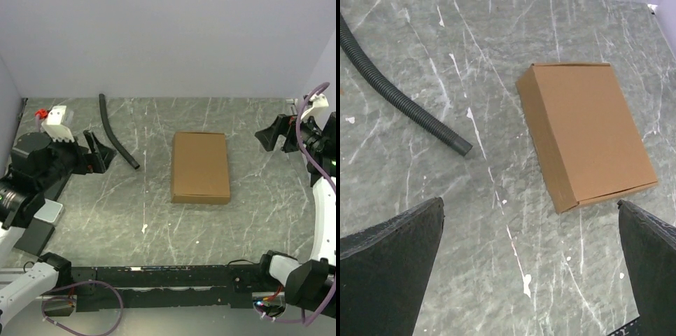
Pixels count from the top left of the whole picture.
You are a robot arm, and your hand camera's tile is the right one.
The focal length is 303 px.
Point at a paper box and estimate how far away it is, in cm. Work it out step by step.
Position in the image: (585, 134)
Edge pixels: (565, 62), (606, 199)
Size in pixels = √((606 - 565)² + (199 - 62)²) = 143 px
True size ≈ 26.4 cm
Depth = focal length × true size / size in pixels = 303 × 26.4 / 143 = 55.9 cm
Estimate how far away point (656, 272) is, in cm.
10.0
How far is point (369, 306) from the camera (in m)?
0.09
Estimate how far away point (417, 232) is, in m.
0.12
